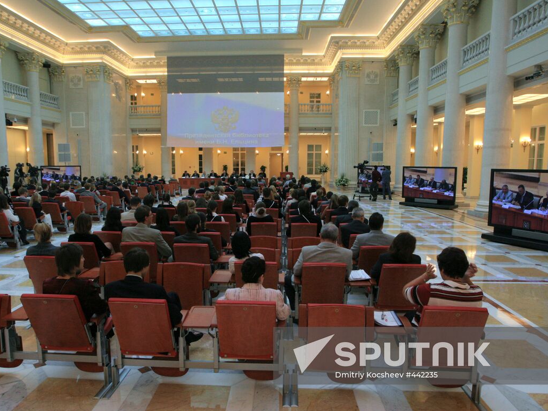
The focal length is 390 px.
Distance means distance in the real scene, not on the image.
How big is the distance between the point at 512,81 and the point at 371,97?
11922 millimetres

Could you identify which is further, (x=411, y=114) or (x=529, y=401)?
(x=411, y=114)

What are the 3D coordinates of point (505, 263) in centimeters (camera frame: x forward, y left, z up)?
(691, -391, -99)

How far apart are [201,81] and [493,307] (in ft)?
70.9

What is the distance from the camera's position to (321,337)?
105 inches

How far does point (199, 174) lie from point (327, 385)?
24.0 m

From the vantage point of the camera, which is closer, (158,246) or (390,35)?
(158,246)

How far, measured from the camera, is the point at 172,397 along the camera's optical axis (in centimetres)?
284

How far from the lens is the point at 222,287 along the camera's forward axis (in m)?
5.50

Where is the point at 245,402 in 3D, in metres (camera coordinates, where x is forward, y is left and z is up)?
(2.81, 0.21, -1.42)

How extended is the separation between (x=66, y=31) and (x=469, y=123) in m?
20.5

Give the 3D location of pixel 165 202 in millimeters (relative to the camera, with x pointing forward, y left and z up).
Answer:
(8716, 2496, 78)

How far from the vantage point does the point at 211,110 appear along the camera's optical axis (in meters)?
23.2

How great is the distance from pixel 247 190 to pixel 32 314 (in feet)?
35.1

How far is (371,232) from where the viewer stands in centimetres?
499

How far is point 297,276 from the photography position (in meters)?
4.06

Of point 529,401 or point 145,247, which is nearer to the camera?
point 529,401

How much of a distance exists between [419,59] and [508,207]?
11108 millimetres

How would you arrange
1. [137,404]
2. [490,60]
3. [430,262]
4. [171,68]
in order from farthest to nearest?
1. [171,68]
2. [490,60]
3. [430,262]
4. [137,404]

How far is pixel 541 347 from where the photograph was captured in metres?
3.74

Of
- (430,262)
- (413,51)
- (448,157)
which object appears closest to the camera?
(430,262)

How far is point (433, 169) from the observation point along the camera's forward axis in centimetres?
1433

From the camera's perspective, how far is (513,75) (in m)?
11.2
